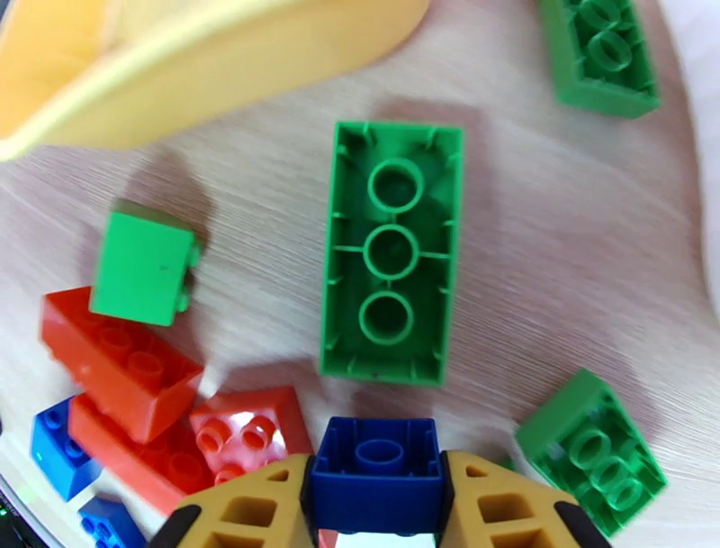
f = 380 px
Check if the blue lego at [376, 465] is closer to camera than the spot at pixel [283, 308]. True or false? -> True
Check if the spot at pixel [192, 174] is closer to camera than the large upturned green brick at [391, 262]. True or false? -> False
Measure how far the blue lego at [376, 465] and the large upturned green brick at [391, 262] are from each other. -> 50 millimeters
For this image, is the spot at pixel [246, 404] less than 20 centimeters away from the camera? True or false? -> True
